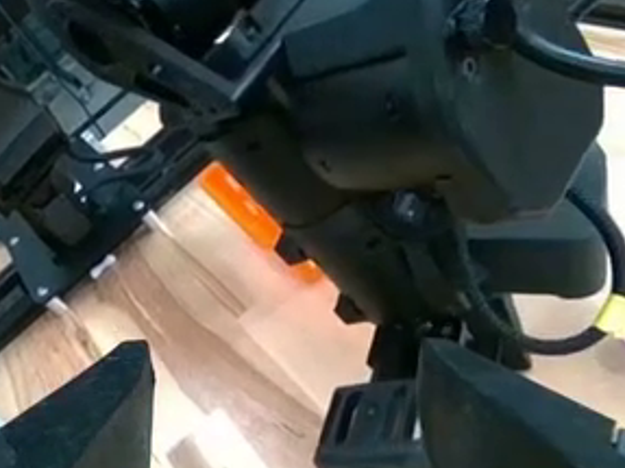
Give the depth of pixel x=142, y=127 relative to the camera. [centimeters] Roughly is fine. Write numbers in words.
seventy-one centimetres
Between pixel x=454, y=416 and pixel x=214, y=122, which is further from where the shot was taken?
pixel x=214, y=122
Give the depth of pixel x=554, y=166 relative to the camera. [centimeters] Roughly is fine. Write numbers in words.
twenty centimetres
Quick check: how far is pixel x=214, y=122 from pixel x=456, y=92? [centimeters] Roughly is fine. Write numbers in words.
eight centimetres
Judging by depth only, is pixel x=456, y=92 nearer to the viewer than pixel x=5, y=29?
yes
